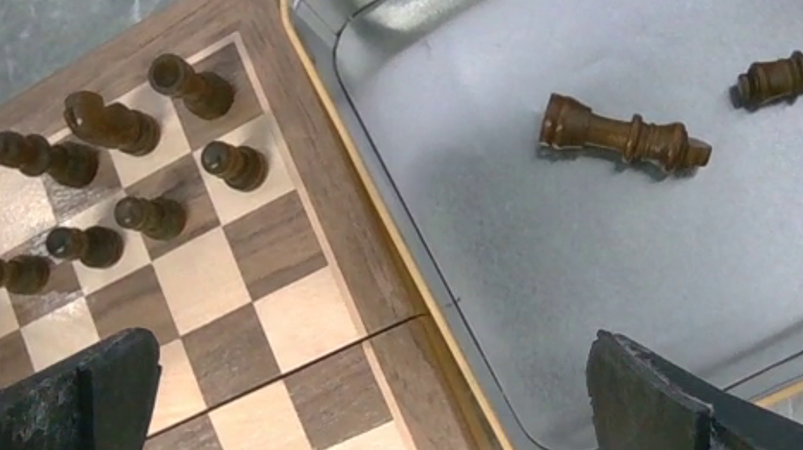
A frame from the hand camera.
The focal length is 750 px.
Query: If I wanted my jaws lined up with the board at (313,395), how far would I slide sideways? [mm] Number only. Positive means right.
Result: -24
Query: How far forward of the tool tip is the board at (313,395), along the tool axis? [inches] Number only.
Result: 1.8
